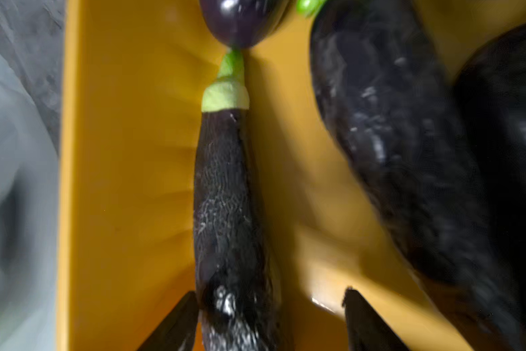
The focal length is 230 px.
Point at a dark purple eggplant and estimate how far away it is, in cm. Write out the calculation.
Pixel: (241, 4)
Opposite edges: (202, 13), (283, 13)
Apparent size = 283 − 202 = 81 px
Physical size ≈ 3.5 cm
Distance from the camera = focal length × physical size / apparent size = 230 × 3.5 / 81 = 9.9 cm
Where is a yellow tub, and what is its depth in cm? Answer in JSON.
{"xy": [143, 51], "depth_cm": 9.5}
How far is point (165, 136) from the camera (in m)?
0.109
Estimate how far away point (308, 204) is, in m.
0.120
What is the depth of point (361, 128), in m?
0.070
